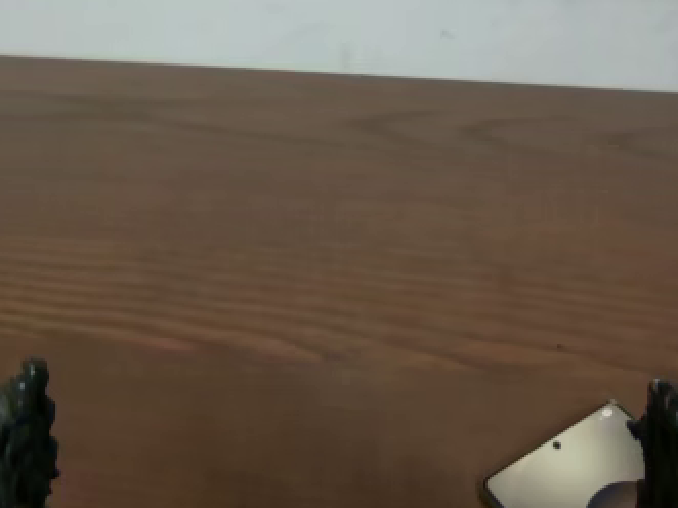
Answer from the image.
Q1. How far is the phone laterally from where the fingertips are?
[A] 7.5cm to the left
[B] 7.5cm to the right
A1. B

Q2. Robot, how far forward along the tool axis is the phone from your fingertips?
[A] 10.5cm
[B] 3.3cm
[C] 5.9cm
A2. A

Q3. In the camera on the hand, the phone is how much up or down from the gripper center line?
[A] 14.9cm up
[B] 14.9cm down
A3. B

